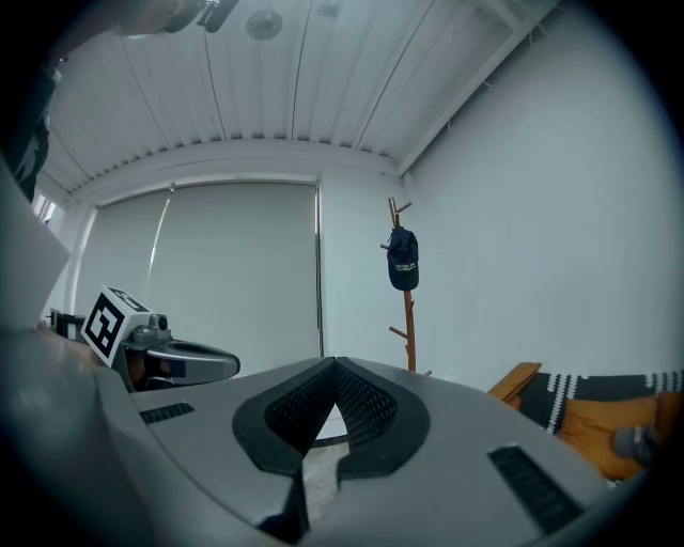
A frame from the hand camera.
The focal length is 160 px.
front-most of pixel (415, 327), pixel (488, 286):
pixel (488, 286)
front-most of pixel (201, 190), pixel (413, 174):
pixel (201, 190)
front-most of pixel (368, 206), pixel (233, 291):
pixel (233, 291)
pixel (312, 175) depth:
1.5m
